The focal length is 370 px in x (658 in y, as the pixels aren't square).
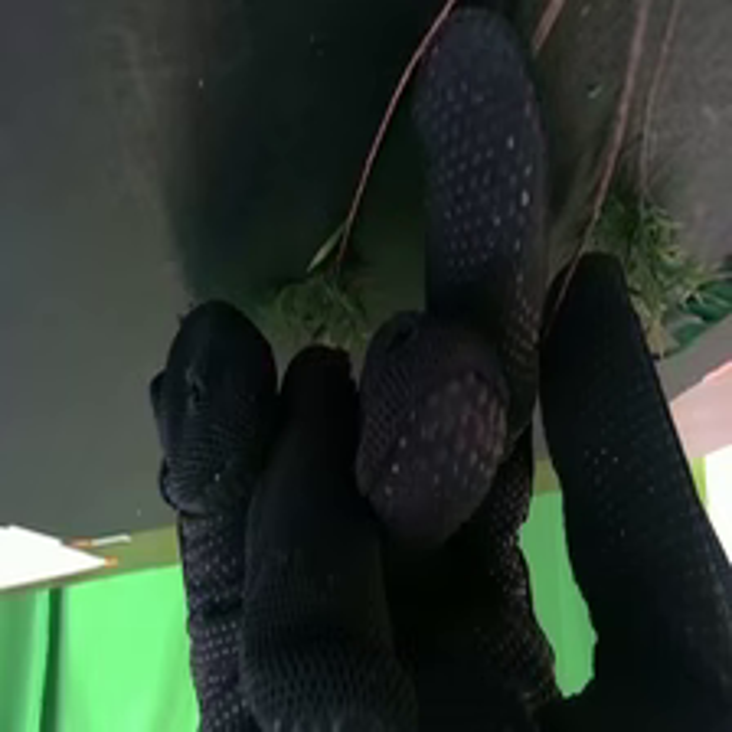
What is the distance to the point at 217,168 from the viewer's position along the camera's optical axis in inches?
3.44

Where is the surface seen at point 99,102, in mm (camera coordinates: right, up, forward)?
(-55, 30, 74)

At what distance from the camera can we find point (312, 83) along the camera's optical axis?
7.8 centimetres

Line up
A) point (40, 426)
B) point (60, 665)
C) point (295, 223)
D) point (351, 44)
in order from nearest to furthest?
point (351, 44), point (295, 223), point (40, 426), point (60, 665)

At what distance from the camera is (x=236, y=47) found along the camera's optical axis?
7.1 cm

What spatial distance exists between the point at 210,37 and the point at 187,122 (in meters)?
0.015

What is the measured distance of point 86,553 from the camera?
0.288 metres

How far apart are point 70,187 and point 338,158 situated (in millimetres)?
63

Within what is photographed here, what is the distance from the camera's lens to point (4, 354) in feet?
0.398

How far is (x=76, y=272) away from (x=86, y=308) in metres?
0.012

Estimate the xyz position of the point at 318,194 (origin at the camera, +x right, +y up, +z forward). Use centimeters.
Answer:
(-1.3, 2.5, 9.7)

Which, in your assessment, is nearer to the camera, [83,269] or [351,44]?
[351,44]

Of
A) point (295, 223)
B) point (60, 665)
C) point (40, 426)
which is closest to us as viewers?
point (295, 223)

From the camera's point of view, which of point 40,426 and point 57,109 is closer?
point 57,109

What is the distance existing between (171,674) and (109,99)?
1.220 meters

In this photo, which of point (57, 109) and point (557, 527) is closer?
point (57, 109)

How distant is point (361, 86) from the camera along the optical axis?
0.261ft

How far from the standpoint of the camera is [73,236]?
95 mm

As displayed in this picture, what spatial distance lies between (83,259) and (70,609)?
4.361 ft

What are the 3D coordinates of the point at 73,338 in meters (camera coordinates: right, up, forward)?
(-0.098, 0.005, 0.121)

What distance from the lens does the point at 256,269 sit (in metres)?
0.111

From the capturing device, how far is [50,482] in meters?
0.191

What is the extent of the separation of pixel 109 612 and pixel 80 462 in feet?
3.764
